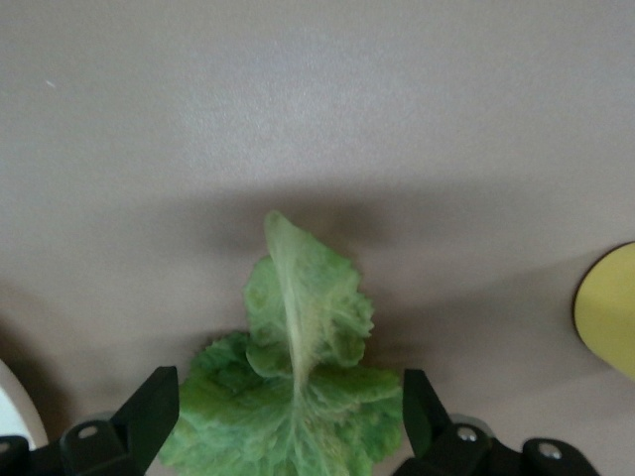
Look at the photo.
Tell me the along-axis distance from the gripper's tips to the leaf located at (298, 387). Estimated 1.2 centimetres.
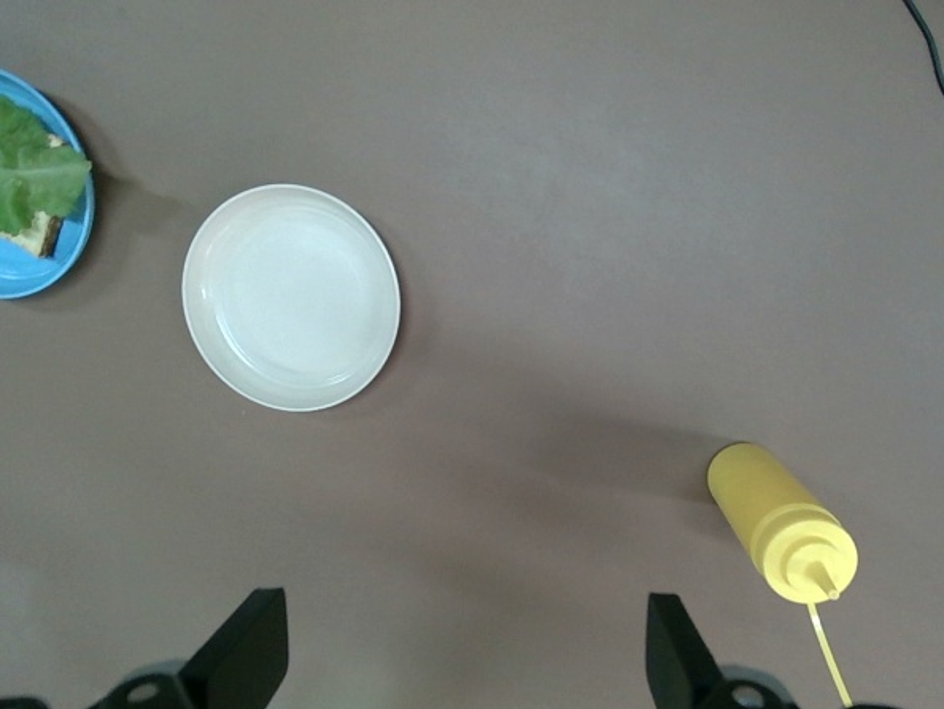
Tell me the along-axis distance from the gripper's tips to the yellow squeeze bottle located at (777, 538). Estimated 23.0 centimetres.
